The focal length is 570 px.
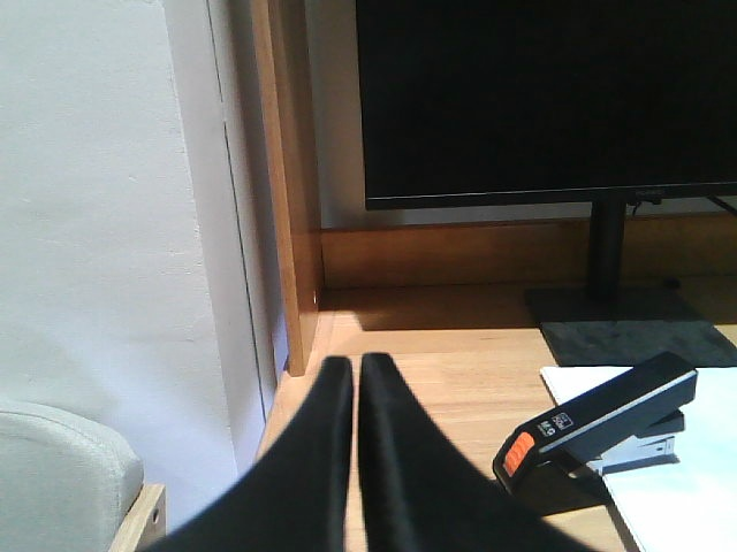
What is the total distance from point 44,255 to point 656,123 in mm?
573

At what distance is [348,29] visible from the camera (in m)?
0.683

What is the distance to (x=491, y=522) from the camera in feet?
0.206

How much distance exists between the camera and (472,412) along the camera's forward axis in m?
0.500

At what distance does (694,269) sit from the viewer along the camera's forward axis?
0.723 m

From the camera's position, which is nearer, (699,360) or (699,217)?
(699,360)

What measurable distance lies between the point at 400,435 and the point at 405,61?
479mm

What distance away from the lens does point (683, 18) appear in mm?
487

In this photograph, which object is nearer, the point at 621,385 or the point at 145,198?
the point at 621,385

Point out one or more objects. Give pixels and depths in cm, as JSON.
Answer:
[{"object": "stapler", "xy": [599, 422], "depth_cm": 38.1}]

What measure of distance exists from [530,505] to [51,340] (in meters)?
0.464

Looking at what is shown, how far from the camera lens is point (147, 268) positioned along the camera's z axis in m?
0.533

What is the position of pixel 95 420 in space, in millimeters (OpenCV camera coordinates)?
(-274, 172, 599)

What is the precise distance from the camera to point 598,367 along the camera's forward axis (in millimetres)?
541

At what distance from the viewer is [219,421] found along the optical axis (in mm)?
594

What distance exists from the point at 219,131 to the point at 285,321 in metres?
0.203

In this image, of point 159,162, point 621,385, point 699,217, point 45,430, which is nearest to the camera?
point 621,385

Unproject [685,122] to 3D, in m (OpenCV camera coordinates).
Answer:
(0.295, -0.120, 0.511)
